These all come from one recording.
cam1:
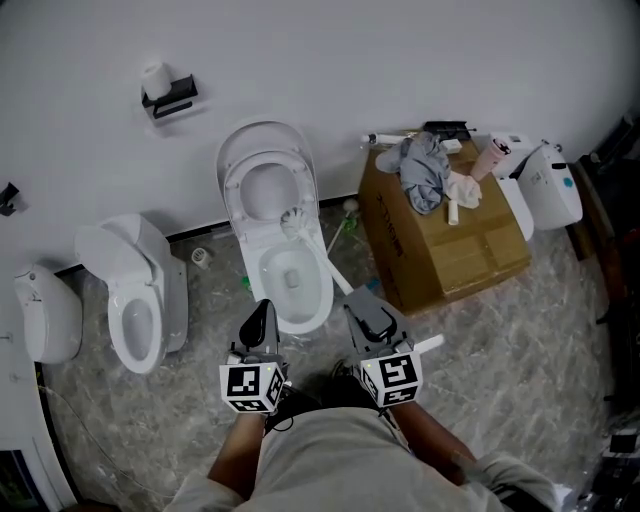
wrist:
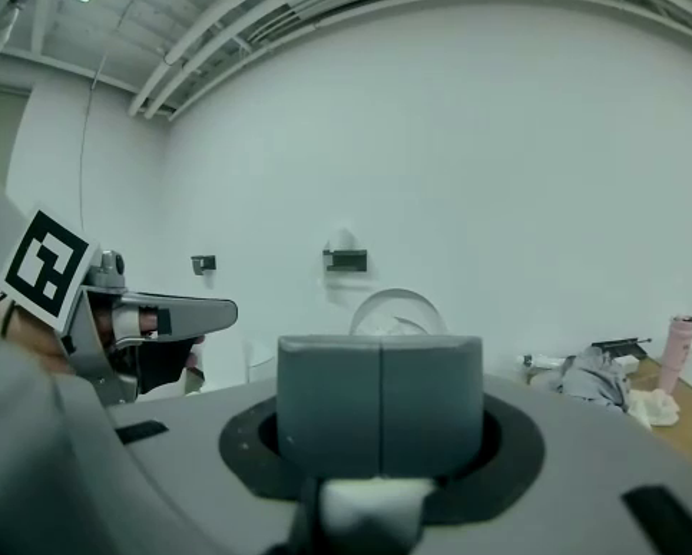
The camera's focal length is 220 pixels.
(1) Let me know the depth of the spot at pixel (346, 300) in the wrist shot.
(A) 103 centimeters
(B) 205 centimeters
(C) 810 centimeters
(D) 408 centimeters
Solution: A
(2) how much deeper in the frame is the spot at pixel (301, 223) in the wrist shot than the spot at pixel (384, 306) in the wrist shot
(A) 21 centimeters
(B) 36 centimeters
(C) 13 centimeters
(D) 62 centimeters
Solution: B
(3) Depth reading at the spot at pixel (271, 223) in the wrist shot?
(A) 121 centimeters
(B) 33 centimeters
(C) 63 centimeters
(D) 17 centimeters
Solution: A
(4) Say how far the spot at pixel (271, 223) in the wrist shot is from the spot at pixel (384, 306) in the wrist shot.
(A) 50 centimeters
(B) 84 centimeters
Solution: B
